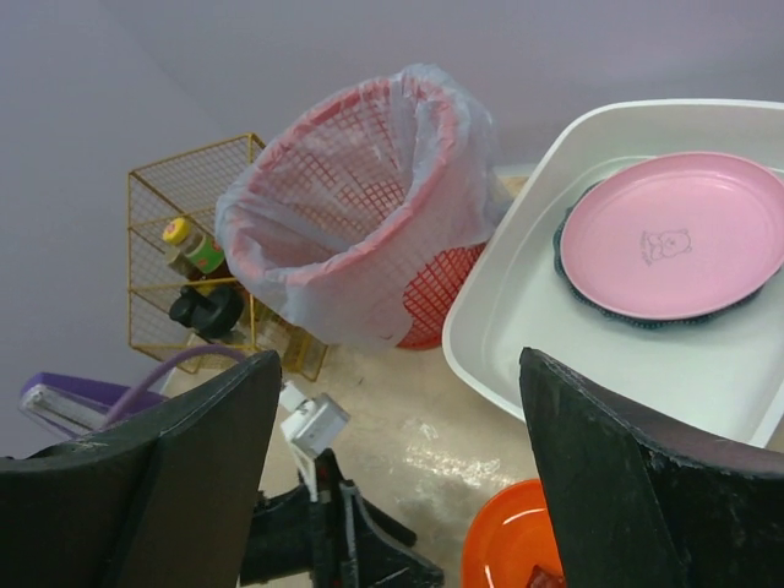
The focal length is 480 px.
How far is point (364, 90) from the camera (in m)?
0.509
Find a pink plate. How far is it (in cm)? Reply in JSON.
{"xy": [676, 238], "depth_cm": 47.1}
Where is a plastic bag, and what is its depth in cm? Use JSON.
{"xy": [380, 183], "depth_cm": 57.7}
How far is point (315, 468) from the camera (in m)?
0.361
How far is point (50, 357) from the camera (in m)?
0.696
